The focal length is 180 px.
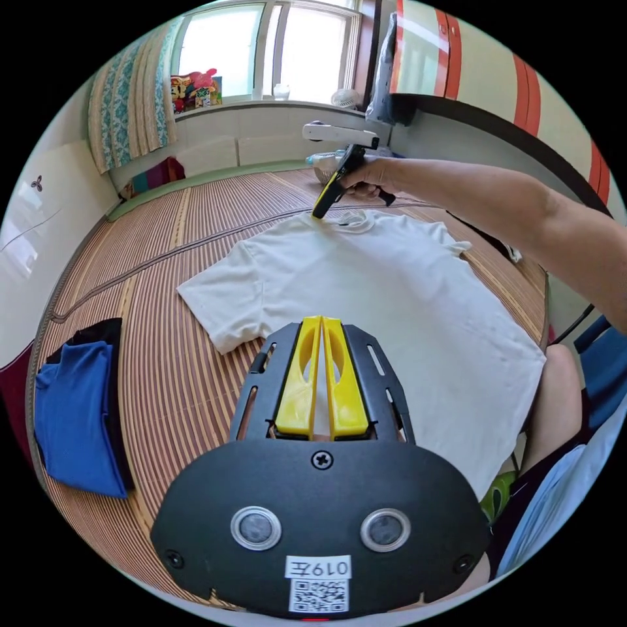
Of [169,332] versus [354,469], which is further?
[169,332]

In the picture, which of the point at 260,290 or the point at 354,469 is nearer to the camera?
the point at 354,469

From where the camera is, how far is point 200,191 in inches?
26.23

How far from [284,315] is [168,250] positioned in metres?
0.414

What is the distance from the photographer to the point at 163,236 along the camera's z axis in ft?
1.402

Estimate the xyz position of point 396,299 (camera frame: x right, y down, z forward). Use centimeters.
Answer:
(14.5, -3.5, 31.2)

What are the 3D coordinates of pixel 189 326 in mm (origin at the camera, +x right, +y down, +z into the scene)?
(-203, 13, 258)

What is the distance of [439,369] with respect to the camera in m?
0.245

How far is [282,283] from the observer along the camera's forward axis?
30.3 centimetres

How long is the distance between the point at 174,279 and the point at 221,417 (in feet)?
1.003

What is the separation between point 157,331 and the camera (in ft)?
0.811

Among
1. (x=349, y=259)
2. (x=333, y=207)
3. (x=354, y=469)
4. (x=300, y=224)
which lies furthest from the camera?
(x=333, y=207)

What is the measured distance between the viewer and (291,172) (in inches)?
34.22

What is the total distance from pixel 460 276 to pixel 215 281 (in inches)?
22.22

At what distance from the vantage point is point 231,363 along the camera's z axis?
231 mm

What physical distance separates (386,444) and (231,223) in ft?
1.918

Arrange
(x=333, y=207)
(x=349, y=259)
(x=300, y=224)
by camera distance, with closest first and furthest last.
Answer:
(x=349, y=259) < (x=300, y=224) < (x=333, y=207)

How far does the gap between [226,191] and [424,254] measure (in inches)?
31.87

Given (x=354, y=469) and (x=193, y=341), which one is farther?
(x=193, y=341)

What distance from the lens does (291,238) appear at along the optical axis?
38.2cm

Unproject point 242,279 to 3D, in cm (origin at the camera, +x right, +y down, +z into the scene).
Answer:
(-13.0, -7.1, 31.1)

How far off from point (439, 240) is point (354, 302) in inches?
16.87

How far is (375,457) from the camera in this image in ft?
0.149
